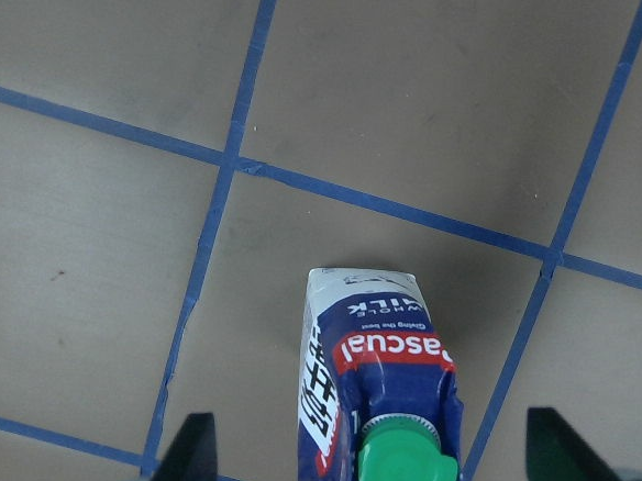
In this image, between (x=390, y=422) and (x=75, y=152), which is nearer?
(x=390, y=422)

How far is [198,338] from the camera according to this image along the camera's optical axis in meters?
0.372

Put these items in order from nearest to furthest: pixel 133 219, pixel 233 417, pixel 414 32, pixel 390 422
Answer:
pixel 390 422, pixel 414 32, pixel 133 219, pixel 233 417

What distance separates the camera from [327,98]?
33.9 cm

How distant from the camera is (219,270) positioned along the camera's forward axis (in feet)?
1.187

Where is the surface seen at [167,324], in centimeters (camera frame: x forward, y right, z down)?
(37.0, -11.0, 6.0)

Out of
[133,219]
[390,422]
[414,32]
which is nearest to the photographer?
[390,422]

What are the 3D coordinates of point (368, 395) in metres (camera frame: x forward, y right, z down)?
(0.191, 0.018, 0.058)

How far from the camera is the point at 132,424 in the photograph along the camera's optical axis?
0.385 meters

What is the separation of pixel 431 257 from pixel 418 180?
55mm

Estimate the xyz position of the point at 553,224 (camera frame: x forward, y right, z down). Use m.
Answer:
(0.354, 0.162, -0.011)

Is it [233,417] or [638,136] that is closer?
[638,136]

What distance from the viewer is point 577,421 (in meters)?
0.382

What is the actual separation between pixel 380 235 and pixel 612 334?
18.6 centimetres

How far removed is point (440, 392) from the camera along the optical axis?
0.192m

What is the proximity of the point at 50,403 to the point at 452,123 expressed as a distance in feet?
1.160

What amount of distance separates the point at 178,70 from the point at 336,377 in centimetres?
23.8

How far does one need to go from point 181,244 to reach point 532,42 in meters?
0.271

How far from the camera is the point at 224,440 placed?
387 millimetres

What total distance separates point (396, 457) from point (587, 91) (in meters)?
0.280

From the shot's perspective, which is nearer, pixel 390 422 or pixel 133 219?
pixel 390 422

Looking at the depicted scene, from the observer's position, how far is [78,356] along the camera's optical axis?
37.5cm

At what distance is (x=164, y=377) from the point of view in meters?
0.378
